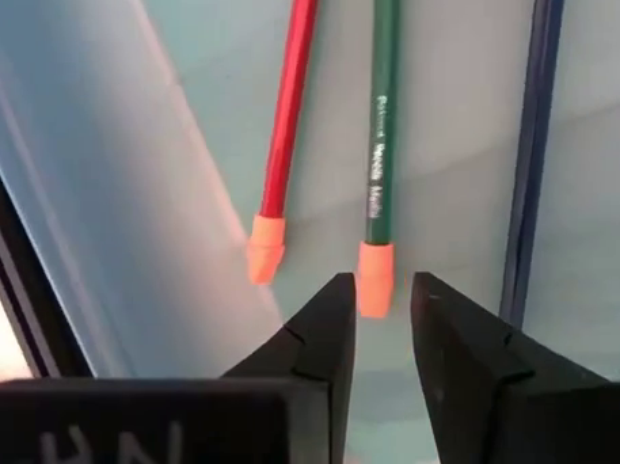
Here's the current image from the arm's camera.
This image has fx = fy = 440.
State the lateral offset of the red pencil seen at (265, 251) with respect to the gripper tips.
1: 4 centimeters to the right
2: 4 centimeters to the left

2: 4 centimeters to the left

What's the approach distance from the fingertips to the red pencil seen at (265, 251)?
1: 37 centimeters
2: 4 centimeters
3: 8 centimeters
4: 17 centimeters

2: 4 centimeters

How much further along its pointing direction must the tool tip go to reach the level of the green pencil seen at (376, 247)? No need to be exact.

3 centimeters

